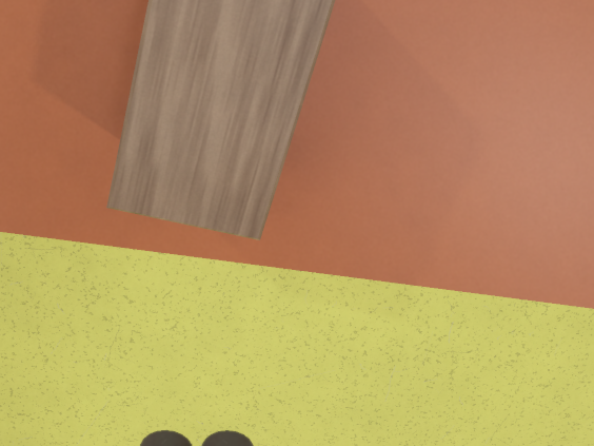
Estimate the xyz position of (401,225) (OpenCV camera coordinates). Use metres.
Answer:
(0.045, 0.001, 0.337)

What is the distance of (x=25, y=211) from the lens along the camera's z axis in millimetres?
319

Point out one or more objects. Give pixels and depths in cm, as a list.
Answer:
- block (218, 94): 24.4 cm

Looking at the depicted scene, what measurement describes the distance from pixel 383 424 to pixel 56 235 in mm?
185

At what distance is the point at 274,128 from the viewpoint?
9.89 inches

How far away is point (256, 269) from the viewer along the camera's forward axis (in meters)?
0.343

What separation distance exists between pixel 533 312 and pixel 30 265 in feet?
0.742

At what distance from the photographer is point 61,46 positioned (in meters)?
0.288

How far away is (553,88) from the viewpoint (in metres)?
0.312

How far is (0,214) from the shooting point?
1.046ft

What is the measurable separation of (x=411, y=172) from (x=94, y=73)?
13.2 cm

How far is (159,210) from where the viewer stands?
262mm

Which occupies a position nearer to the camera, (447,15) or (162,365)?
(447,15)

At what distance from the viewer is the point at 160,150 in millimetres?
252

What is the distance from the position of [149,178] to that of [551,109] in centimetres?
16.4

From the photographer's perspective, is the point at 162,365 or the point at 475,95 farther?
the point at 162,365

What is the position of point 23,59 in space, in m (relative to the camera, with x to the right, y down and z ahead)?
(-0.101, -0.060, 0.289)
